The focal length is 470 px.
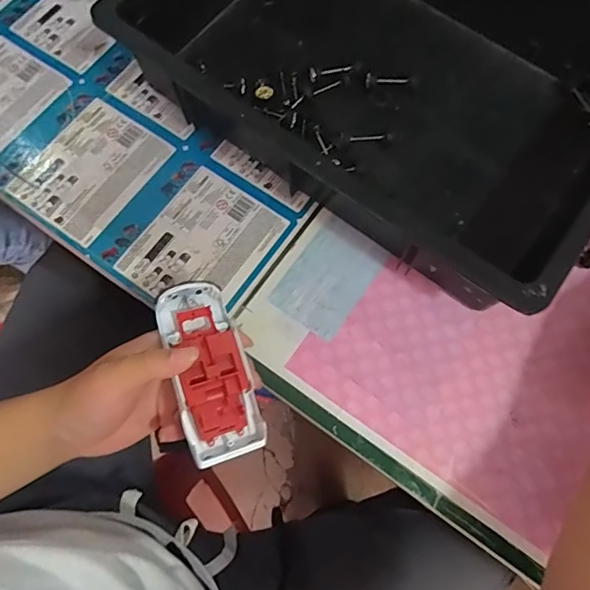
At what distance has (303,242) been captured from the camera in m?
0.44

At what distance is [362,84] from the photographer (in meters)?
0.48

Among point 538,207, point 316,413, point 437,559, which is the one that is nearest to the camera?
point 316,413

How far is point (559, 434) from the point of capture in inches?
15.14

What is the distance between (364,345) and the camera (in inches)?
16.26

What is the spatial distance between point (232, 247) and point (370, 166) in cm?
15.4

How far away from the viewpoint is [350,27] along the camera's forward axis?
0.51 metres

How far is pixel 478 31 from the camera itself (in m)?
0.51

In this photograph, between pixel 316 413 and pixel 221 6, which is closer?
pixel 316 413

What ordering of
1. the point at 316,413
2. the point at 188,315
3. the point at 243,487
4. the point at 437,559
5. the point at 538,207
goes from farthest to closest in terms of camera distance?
the point at 243,487 → the point at 437,559 → the point at 538,207 → the point at 316,413 → the point at 188,315

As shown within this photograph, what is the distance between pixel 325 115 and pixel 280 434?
798mm

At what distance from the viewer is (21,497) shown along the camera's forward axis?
0.44 metres

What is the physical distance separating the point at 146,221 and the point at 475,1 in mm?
421

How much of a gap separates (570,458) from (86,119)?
54.5 cm

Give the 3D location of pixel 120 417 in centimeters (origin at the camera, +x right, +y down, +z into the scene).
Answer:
(-12.1, 8.5, 32.6)

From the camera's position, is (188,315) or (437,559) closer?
(188,315)

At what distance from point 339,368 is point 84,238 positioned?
0.27m

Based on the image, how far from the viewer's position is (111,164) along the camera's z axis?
464 millimetres

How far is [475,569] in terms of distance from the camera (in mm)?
491

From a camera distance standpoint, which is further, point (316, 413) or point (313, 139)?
point (313, 139)

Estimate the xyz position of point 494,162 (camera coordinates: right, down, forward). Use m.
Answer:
(0.196, -0.130, 0.461)

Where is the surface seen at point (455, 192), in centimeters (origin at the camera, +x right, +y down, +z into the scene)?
(15.5, -9.8, 45.2)

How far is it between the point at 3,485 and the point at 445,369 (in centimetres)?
35.5
